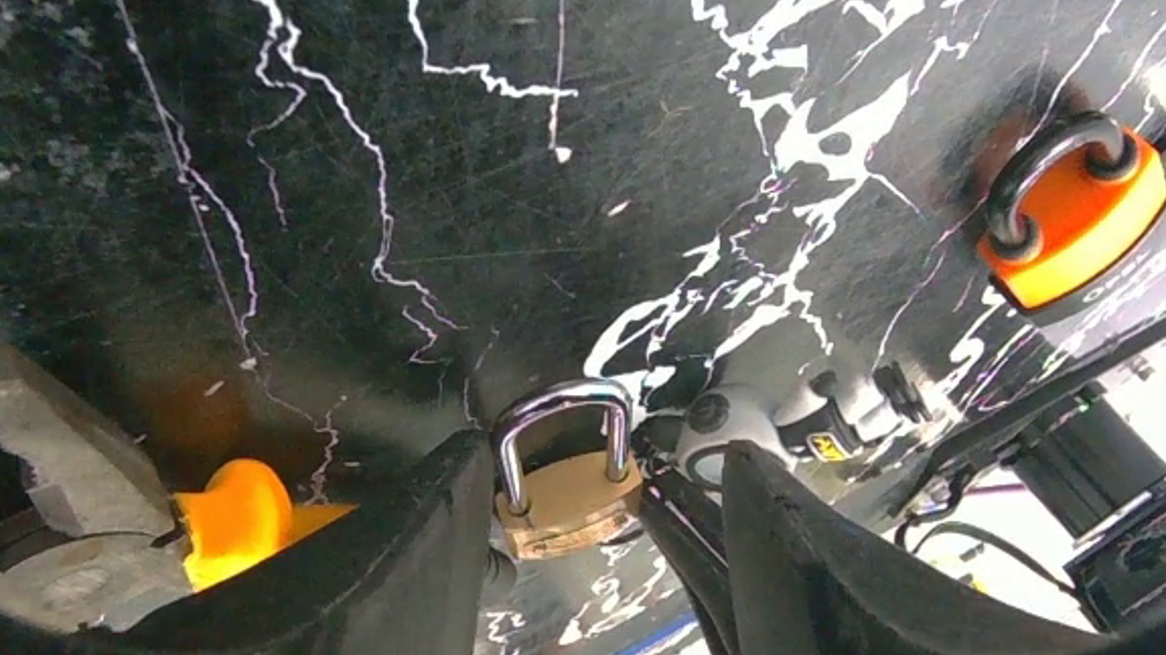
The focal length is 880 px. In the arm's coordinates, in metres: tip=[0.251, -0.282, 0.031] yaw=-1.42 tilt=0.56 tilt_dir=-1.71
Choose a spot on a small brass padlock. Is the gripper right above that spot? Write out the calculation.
Small brass padlock: at (568, 499)
Spot straight below the gripper: (563, 389)
Gap right in the picture: about -0.003 m
Gap up in the picture: about -0.036 m
Picture right, in the arm's axes = (cos(yaw), sin(yaw)) = (cos(-1.42), sin(-1.42)) = (0.150, -0.989)
Picture up, in the arm's axes = (-sin(yaw), cos(yaw)) = (0.989, 0.150)
Move = gap right * picture right + gap up * picture up = -0.003 * (0.150, -0.989) + (-0.036) * (0.989, 0.150) = (-0.036, -0.002) m
Target = tip + move = (0.251, -0.282) + (-0.036, -0.002) = (0.215, -0.284) m
Distance to move = sqrt((-0.036)^2 + (-0.002)^2) = 0.036 m
Lined up (within 0.02 m)? 0.036 >= 0.02, so no
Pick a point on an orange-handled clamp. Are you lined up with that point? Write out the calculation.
Orange-handled clamp: at (238, 512)
Spot straight below the gripper: (563, 389)
Gap right in the picture: about -0.052 m
Gap up in the picture: about 0.025 m (measured parallel to the ground, though from here the point appears below the landing spot)
Picture right, in the arm's axes = (cos(yaw), sin(yaw)) = (cos(-1.42), sin(-1.42)) = (0.150, -0.989)
Picture up, in the arm's axes = (-sin(yaw), cos(yaw)) = (0.989, 0.150)
Move = gap right * picture right + gap up * picture up = -0.052 * (0.150, -0.989) + 0.025 * (0.989, 0.150) = (0.017, 0.055) m
Target = tip + move = (0.251, -0.282) + (0.017, 0.055) = (0.268, -0.227) m
Distance to move = sqrt(0.017^2 + 0.055^2) = 0.058 m
Lined up (within 0.02 m)? 0.058 >= 0.02, so no
